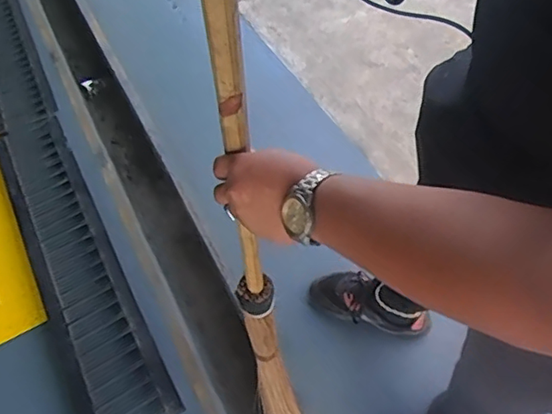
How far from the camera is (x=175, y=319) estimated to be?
4.286 ft

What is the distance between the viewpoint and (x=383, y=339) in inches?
47.13

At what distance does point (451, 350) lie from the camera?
1.118 m

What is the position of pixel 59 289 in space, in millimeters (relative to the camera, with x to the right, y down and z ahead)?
(-496, 183, 1303)

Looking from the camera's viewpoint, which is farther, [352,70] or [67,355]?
[352,70]

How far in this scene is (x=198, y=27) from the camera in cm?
192.7

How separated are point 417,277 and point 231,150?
236 millimetres

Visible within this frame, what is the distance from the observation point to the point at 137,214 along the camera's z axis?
1.488 meters

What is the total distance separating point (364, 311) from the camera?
1183mm

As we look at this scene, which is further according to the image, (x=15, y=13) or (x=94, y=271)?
(x=15, y=13)

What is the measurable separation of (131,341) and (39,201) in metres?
0.473

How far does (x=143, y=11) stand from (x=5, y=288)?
1.058 metres

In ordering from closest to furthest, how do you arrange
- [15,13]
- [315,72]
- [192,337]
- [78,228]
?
[192,337]
[78,228]
[315,72]
[15,13]

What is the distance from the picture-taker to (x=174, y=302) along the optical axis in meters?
1.337

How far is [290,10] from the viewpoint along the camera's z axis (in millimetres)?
1831

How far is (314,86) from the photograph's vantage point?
5.307ft

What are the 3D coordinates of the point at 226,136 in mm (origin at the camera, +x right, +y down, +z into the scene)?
(-45, -67, 497)

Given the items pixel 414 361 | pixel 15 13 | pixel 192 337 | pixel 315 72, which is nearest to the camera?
pixel 414 361

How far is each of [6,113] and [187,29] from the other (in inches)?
26.53

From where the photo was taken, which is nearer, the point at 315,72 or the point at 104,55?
the point at 315,72

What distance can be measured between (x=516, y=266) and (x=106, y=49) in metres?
1.886

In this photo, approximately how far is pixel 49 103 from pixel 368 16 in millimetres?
1089

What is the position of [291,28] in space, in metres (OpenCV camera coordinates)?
(0.052, -0.618, 1.790)
